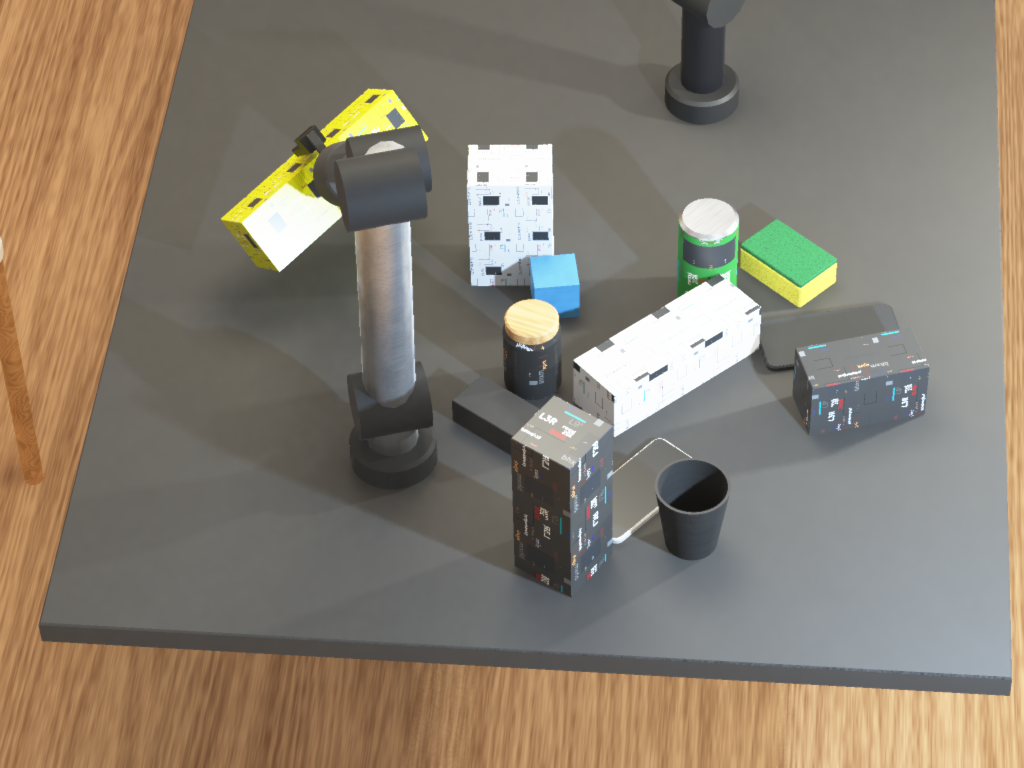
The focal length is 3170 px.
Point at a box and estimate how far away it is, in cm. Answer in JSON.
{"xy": [562, 495], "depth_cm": 315.4}
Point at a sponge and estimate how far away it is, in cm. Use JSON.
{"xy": [788, 263], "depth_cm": 354.2}
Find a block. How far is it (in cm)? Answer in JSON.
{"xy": [556, 283], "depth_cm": 350.9}
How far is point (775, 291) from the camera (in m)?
3.561
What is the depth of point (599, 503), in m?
3.214
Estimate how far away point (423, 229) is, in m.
3.647
